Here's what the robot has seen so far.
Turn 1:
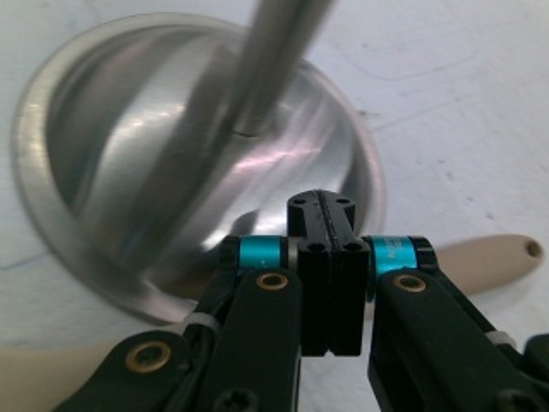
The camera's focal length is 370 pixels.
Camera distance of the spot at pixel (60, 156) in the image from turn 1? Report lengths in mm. ~125 mm
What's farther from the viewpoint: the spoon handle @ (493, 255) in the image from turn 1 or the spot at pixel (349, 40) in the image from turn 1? the spot at pixel (349, 40) in the image from turn 1
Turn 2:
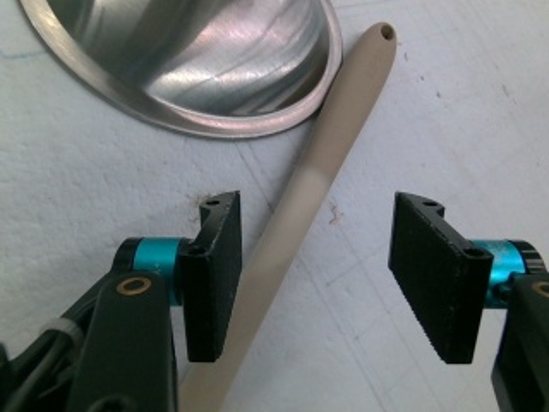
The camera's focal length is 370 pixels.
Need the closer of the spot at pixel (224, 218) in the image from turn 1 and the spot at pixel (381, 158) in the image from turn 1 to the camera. the spot at pixel (224, 218) in the image from turn 1
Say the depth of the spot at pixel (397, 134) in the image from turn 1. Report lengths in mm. ~202 mm
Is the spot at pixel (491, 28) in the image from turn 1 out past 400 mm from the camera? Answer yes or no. no
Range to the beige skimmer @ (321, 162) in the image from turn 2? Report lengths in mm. ~161 mm
